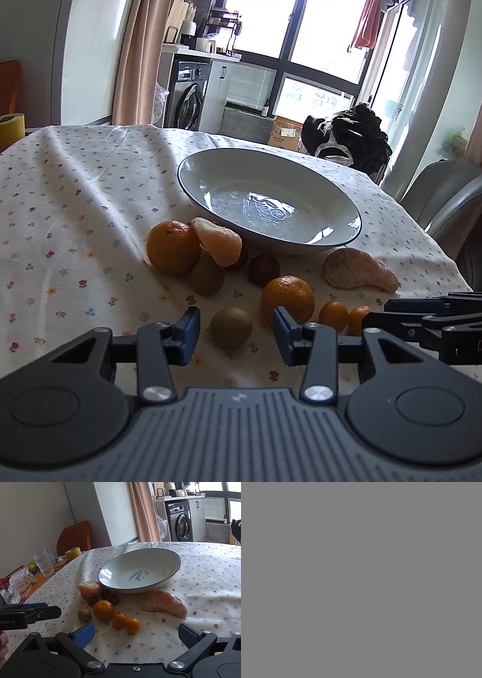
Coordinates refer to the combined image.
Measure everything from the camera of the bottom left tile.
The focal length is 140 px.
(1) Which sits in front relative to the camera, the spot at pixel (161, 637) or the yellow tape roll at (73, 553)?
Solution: Should be the spot at pixel (161, 637).
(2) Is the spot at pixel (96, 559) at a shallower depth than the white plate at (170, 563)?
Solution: no
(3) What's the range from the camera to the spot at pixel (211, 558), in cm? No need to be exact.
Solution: It's roughly 35 cm from the lens.
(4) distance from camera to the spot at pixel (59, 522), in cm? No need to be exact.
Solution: It's about 134 cm away.
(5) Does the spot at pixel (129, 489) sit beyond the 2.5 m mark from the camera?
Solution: no
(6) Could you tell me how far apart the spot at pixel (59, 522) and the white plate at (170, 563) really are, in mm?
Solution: 1401 mm or so.
